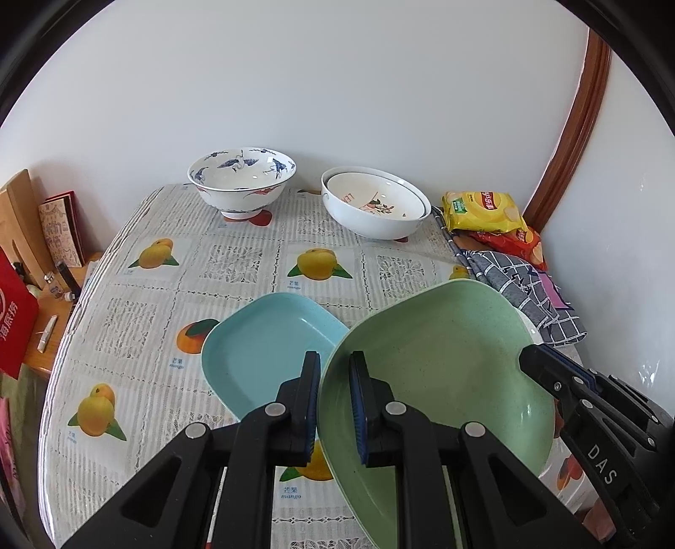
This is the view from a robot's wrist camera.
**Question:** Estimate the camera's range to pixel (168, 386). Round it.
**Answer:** 22 cm.

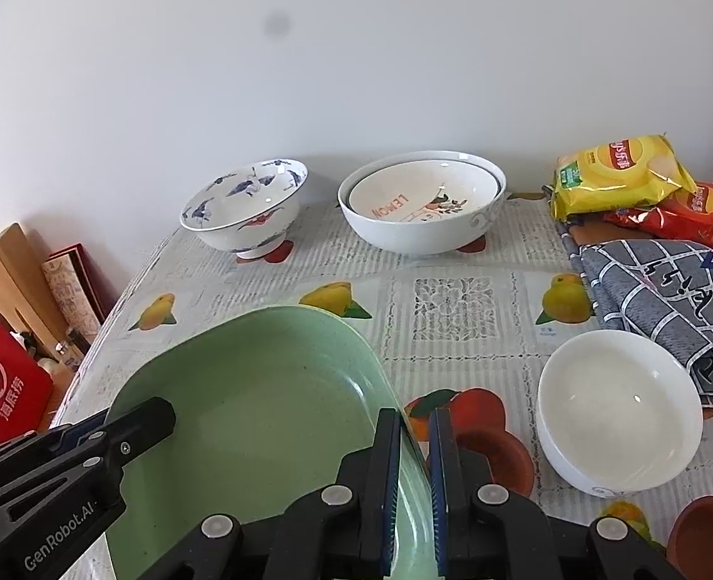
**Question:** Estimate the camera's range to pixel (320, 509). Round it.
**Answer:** 7 cm.

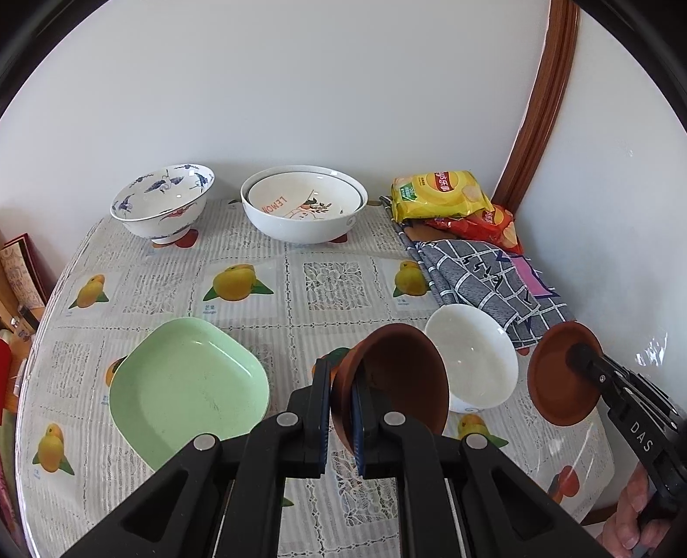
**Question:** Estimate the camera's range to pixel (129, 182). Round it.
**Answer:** 38 cm.

